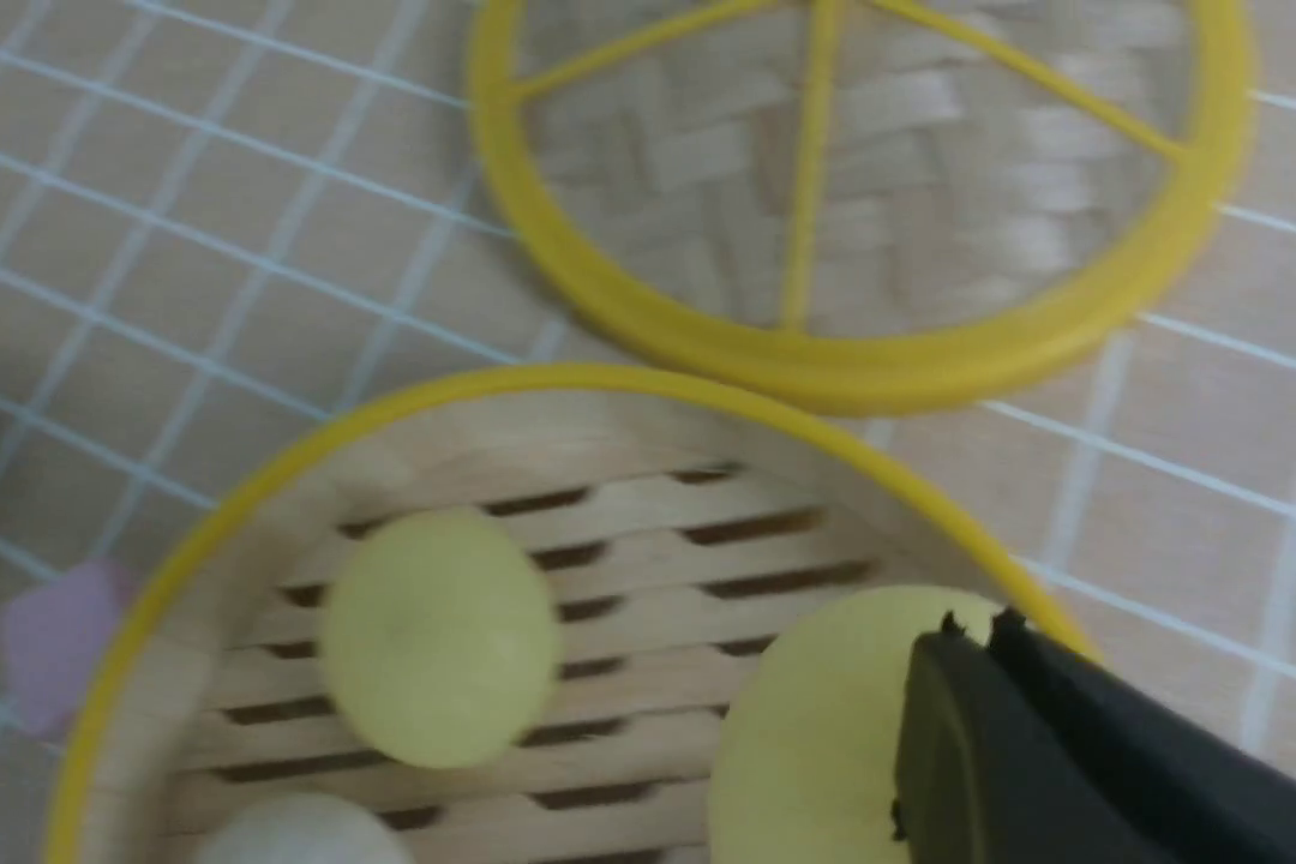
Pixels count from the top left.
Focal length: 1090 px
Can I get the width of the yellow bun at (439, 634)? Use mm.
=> It measures about 52 mm.
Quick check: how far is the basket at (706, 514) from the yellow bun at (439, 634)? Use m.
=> The distance is about 0.08 m.
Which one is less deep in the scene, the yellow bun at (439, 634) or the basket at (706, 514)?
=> The yellow bun is in front.
